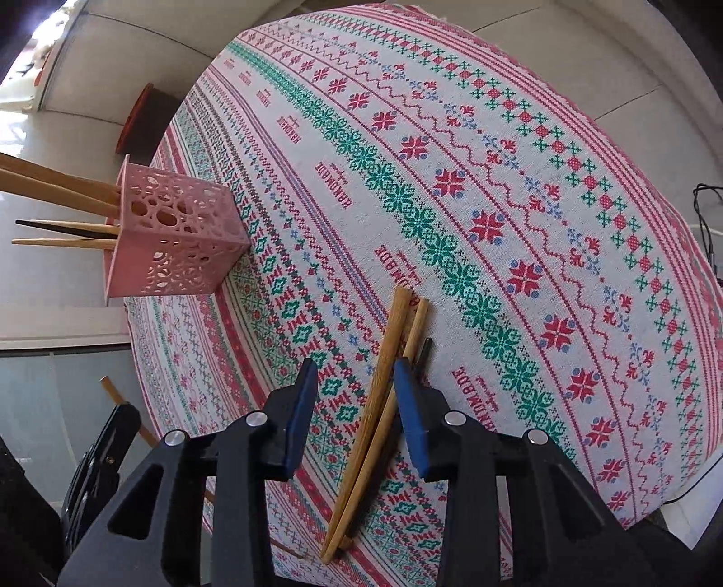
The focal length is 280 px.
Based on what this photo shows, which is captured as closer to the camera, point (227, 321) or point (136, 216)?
point (136, 216)

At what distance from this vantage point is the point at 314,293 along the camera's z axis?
0.530 ft

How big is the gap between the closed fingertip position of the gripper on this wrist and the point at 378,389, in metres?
0.016

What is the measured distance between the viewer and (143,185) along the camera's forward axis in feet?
0.424

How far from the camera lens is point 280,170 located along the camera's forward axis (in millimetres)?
179

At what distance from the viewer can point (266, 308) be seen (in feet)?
0.596

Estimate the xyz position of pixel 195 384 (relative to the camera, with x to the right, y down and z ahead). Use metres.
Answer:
(-0.167, 0.088, 0.244)

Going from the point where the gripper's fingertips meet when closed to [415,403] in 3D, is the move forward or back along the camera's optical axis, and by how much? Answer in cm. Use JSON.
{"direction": "back", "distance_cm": 4.8}

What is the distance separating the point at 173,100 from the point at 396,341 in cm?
100.6

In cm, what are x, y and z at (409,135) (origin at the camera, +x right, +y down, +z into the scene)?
(2.8, -8.8, 13.0)

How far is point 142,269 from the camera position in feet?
0.458

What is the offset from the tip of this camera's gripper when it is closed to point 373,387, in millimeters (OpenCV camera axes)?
(8, 9, 8)

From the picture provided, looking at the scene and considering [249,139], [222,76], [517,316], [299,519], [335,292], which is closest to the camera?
[517,316]

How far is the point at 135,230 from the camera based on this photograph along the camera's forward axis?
0.113 m

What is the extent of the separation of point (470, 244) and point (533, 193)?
0.040m

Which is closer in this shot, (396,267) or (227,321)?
(396,267)

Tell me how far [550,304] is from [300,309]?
0.136m

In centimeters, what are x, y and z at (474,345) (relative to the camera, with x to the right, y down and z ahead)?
(5.3, 2.1, 11.7)

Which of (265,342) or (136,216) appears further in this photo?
(265,342)

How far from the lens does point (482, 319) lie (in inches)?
4.50

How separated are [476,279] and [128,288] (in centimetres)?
21.1

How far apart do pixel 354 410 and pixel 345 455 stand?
0.113ft

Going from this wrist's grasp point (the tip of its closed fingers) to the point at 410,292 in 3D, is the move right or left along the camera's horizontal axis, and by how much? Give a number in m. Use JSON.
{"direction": "right", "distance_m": 0.024}

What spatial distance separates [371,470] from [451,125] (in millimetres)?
193

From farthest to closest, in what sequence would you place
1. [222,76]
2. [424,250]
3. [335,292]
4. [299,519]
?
1. [222,76]
2. [299,519]
3. [335,292]
4. [424,250]

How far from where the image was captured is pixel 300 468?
0.563ft

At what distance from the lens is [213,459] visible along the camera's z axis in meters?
0.062
